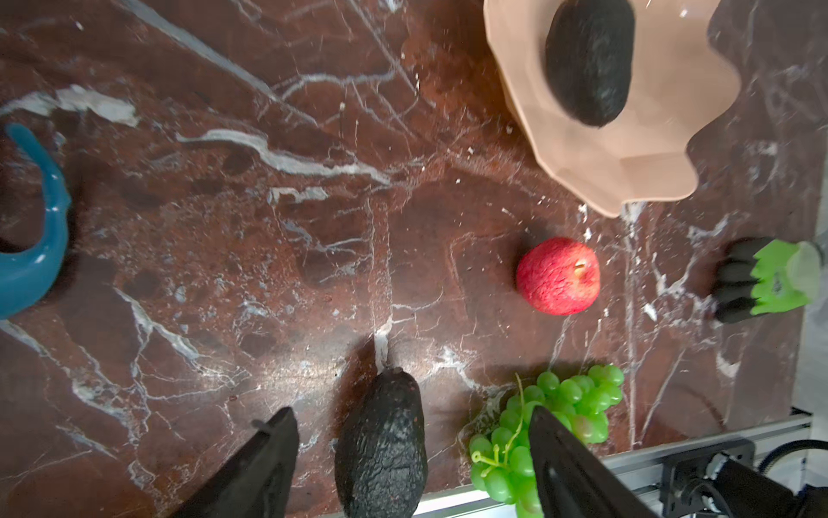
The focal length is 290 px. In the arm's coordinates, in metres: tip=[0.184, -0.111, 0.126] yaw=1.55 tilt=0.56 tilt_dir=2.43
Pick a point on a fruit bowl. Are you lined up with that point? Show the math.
Fruit bowl: pixel (622, 162)
Spot straight below the gripper: (346, 327)
Offset right in the picture ≈ 0.235 m
Offset up in the picture ≈ 0.122 m
Picture right, in the arm's axes = (cos(yaw), sin(yaw)) = (cos(1.55), sin(1.55)) = (0.021, 1.000)
Picture up, in the arm's axes = (-sin(yaw), cos(yaw)) = (-1.000, 0.021)
Move = offset right × picture right + offset up × picture up = 0.235 × (0.021, 1.000) + 0.122 × (-1.000, 0.021) = (-0.117, 0.238) m
Target = tip + move = (0.184, -0.111) + (-0.117, 0.238) = (0.067, 0.127) m
Length of the move = √((-0.117)² + 0.238²) = 0.265 m
Lined up (within 0.02 m)? 0.265 ≥ 0.02, so no
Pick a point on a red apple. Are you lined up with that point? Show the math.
Red apple: pixel (559, 274)
Spot straight below the gripper: (346, 327)
Offset right in the picture ≈ 0.145 m
Offset up in the picture ≈ 0.035 m
Picture right, in the arm's axes = (cos(yaw), sin(yaw)) = (cos(1.55), sin(1.55)) = (0.021, 1.000)
Picture up, in the arm's axes = (-sin(yaw), cos(yaw)) = (-1.000, 0.021)
Move = offset right × picture right + offset up × picture up = 0.145 × (0.021, 1.000) + 0.035 × (-1.000, 0.021) = (-0.032, 0.146) m
Target = tip + move = (0.184, -0.111) + (-0.032, 0.146) = (0.152, 0.035) m
Length of the move = √((-0.032)² + 0.146²) = 0.149 m
Lined up (within 0.02 m)? 0.149 ≥ 0.02, so no
